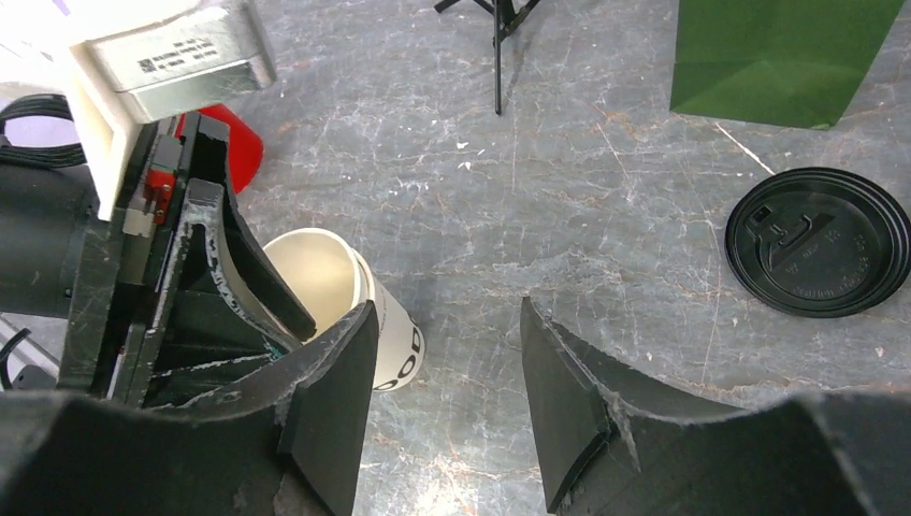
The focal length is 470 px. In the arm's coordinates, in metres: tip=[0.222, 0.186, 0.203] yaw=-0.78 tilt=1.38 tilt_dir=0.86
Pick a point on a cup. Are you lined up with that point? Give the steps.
Cup: at (323, 271)
Spot straight below the gripper: (547, 409)
Offset right in the picture ≈ -0.113 m
Offset up in the picture ≈ 0.070 m
Picture right, in the arm's axes = (cos(yaw), sin(yaw)) = (cos(-0.78), sin(-0.78)) = (0.711, -0.703)
Picture up, in the arm's axes = (-sin(yaw), cos(yaw)) = (0.703, 0.711)
Move = offset right * picture right + offset up * picture up = -0.113 * (0.711, -0.703) + 0.070 * (0.703, 0.711) = (-0.031, 0.129) m
Goal = tip + move = (0.222, 0.186) + (-0.031, 0.129) = (0.191, 0.315) m
Length of the move = sqrt((-0.031)^2 + 0.129^2) = 0.133 m
Lined up (within 0.02 m)? 0.133 >= 0.02, so no
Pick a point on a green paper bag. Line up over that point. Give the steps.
Green paper bag: at (776, 56)
Spot straight below the gripper: (547, 409)
Offset right in the picture ≈ 0.176 m
Offset up in the picture ≈ 0.200 m
Picture right, in the arm's axes = (cos(yaw), sin(yaw)) = (cos(-0.78), sin(-0.78)) = (0.711, -0.703)
Picture up, in the arm's axes = (-sin(yaw), cos(yaw)) = (0.703, 0.711)
Move = offset right * picture right + offset up * picture up = 0.176 * (0.711, -0.703) + 0.200 * (0.703, 0.711) = (0.266, 0.018) m
Goal = tip + move = (0.222, 0.186) + (0.266, 0.018) = (0.488, 0.204) m
Length of the move = sqrt(0.266^2 + 0.018^2) = 0.267 m
Lined up before moving (within 0.02 m)? 0.267 >= 0.02, so no
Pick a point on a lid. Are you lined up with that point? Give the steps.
Lid: at (818, 235)
Spot straight below the gripper: (547, 409)
Offset right in the picture ≈ 0.179 m
Offset up in the picture ≈ 0.091 m
Picture right, in the arm's axes = (cos(yaw), sin(yaw)) = (cos(-0.78), sin(-0.78)) = (0.711, -0.703)
Picture up, in the arm's axes = (-sin(yaw), cos(yaw)) = (0.703, 0.711)
Move = offset right * picture right + offset up * picture up = 0.179 * (0.711, -0.703) + 0.091 * (0.703, 0.711) = (0.191, -0.061) m
Goal = tip + move = (0.222, 0.186) + (0.191, -0.061) = (0.413, 0.125) m
Length of the move = sqrt(0.191^2 + (-0.061)^2) = 0.201 m
Lined up (within 0.02 m)? 0.201 >= 0.02, so no
